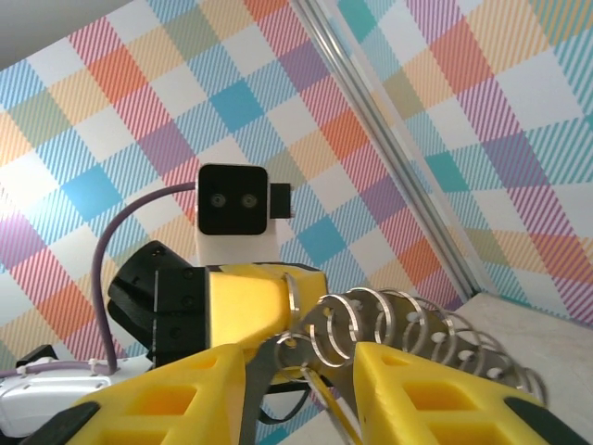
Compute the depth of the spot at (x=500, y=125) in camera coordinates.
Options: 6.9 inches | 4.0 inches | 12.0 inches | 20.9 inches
20.9 inches
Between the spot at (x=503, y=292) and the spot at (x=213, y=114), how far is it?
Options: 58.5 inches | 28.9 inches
28.9 inches
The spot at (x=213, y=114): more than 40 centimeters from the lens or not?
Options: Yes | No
Yes
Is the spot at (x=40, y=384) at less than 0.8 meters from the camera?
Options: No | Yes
Yes
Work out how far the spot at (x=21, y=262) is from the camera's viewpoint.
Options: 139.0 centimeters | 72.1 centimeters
72.1 centimeters
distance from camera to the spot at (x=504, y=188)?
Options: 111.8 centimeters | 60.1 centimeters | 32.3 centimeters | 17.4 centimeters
60.1 centimeters
